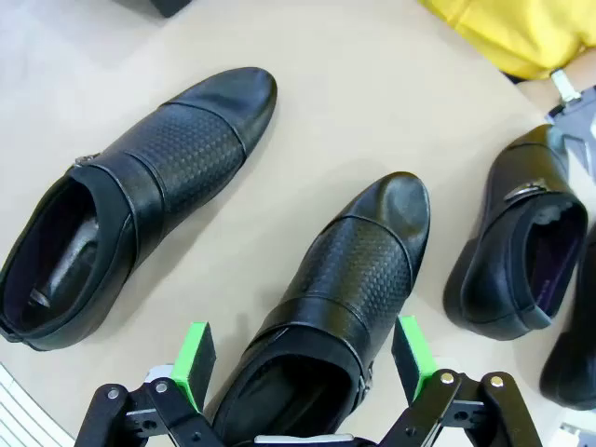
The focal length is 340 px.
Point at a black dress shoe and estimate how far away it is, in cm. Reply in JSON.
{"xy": [338, 340], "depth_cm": 16.6}
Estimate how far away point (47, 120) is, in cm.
24.8
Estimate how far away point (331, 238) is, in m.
0.234
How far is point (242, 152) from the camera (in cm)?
24.1
